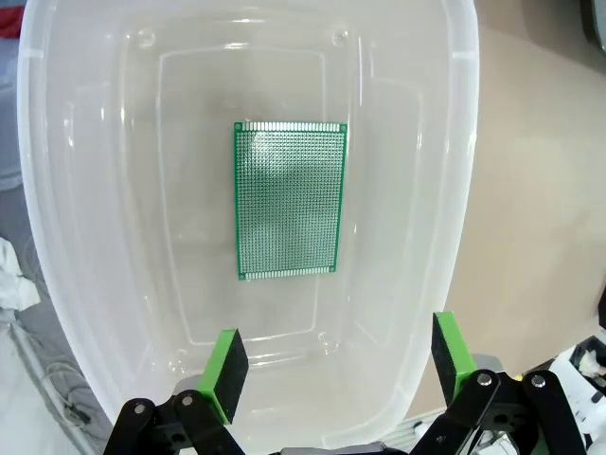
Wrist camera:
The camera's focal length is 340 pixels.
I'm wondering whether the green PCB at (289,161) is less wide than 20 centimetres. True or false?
true
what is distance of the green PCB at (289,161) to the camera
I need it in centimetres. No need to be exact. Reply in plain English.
Looking through the camera, the green PCB at (289,161) is about 24 centimetres away.
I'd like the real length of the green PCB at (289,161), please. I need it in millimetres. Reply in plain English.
Physically, the green PCB at (289,161) is about 121 millimetres in length.
